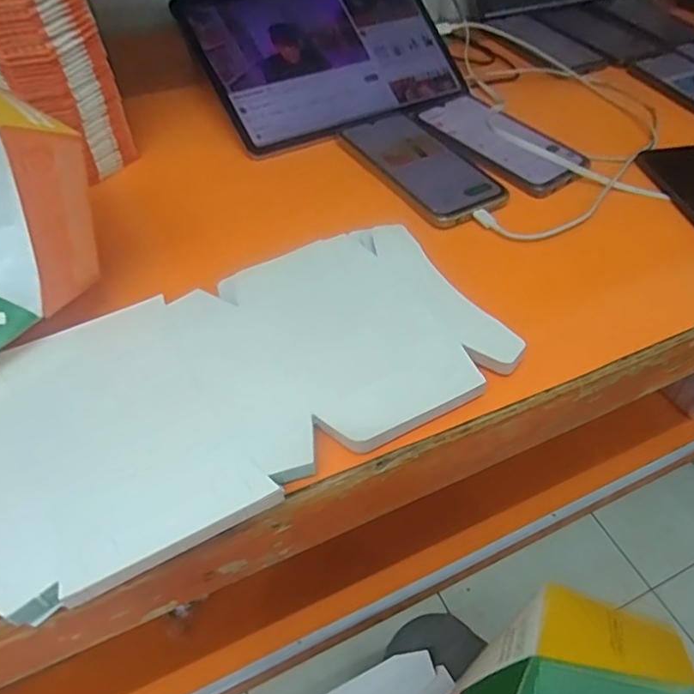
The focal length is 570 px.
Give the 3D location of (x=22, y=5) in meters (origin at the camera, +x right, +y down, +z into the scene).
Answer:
(-0.218, -0.230, 0.474)

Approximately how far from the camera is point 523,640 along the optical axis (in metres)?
0.302

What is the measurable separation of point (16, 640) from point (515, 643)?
267 mm

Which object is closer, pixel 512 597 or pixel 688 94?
pixel 688 94

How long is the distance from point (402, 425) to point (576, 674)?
0.550ft

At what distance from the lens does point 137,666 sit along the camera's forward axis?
834mm

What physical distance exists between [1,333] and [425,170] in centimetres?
34.4

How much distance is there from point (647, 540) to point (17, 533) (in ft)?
3.758

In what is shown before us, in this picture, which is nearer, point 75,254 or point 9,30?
point 75,254

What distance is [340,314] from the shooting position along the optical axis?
0.392 meters

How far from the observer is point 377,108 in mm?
600

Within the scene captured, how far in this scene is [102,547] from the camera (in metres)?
0.288

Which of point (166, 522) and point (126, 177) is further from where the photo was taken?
point (126, 177)

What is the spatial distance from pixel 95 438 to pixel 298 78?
409mm

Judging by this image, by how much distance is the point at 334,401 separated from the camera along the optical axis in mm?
343

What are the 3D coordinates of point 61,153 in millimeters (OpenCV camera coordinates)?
(-153, -102, 363)

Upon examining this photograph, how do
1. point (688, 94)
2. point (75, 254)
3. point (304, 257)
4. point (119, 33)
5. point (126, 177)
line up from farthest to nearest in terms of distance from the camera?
point (119, 33)
point (688, 94)
point (126, 177)
point (304, 257)
point (75, 254)

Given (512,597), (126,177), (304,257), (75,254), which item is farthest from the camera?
(512,597)

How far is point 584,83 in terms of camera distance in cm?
64.2

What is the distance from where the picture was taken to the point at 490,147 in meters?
0.547

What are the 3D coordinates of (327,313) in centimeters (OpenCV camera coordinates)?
(-1.0, -1.9, 39.3)

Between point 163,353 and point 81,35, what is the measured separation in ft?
0.918

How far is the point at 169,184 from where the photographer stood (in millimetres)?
550
